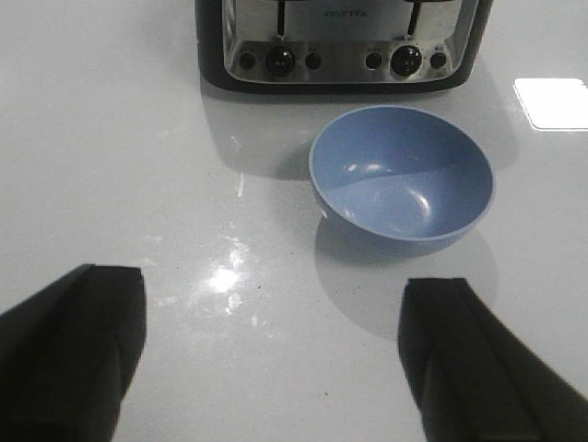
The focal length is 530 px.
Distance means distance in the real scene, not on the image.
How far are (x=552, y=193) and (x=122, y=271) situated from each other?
0.437m

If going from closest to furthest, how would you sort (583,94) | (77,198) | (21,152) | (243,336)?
(243,336), (77,198), (21,152), (583,94)

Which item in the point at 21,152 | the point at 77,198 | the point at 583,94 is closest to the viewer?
the point at 77,198

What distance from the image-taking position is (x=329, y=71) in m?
0.488

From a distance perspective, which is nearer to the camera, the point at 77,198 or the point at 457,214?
the point at 457,214

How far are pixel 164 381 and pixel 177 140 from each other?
0.221 meters

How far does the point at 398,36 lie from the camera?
47.5cm

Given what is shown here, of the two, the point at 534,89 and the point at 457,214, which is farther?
the point at 534,89

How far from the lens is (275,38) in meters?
0.469

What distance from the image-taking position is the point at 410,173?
45.2 cm

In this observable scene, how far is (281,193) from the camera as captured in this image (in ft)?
1.473

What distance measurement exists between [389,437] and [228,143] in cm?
27.3

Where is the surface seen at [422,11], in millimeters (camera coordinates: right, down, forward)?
(111, -180, 456)

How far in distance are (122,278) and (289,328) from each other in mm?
277

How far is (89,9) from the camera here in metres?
0.608

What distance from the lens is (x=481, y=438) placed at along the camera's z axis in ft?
0.242

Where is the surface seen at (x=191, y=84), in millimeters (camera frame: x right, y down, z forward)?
(-103, -137, 531)

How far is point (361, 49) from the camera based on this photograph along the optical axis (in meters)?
0.480

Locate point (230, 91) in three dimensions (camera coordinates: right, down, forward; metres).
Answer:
(-0.064, -0.129, 0.527)

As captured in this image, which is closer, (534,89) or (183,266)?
(183,266)

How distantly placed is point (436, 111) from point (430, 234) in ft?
0.532

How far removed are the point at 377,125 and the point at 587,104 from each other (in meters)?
0.246

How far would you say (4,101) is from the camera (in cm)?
50.4
